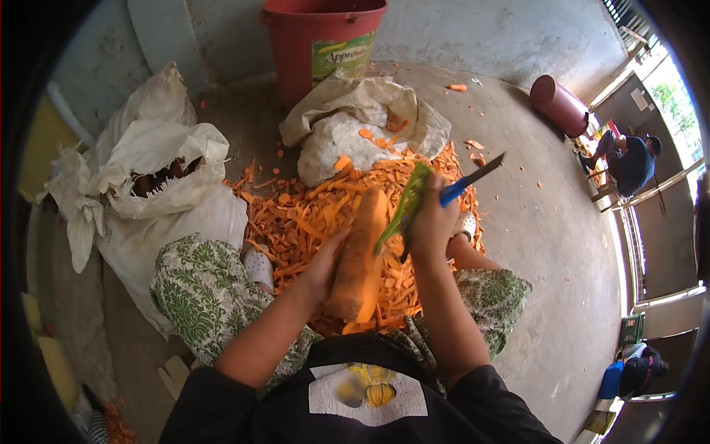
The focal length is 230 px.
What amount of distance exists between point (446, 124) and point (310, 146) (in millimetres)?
515

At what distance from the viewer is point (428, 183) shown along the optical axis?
0.860 ft

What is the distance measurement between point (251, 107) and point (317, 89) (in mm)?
389

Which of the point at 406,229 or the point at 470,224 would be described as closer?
the point at 406,229

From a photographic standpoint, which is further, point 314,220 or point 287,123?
point 287,123

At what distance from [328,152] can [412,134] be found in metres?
0.380

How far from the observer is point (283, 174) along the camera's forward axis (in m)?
0.816

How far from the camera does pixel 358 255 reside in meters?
0.299

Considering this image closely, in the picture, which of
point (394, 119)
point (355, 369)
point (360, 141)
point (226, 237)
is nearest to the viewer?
point (355, 369)

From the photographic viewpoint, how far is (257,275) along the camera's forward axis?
637mm

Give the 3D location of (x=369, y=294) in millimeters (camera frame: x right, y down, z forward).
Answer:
(7, 86, 289)

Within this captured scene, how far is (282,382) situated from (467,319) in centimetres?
31.0

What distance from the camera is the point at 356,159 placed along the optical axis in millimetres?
715

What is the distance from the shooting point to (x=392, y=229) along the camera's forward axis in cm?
25.8

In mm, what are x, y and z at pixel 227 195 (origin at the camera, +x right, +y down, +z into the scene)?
(-385, -94, 553)

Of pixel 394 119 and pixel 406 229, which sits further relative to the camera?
pixel 394 119

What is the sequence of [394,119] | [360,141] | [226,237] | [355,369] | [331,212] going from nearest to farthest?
[355,369], [226,237], [331,212], [360,141], [394,119]

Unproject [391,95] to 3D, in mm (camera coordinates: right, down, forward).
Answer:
(107, -530, 796)

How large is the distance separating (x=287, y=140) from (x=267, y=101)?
0.324 m

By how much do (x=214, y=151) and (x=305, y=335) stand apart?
0.376 meters

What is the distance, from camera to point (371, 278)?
0.297m

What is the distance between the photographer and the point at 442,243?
0.257 m

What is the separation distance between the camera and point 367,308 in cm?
28.7
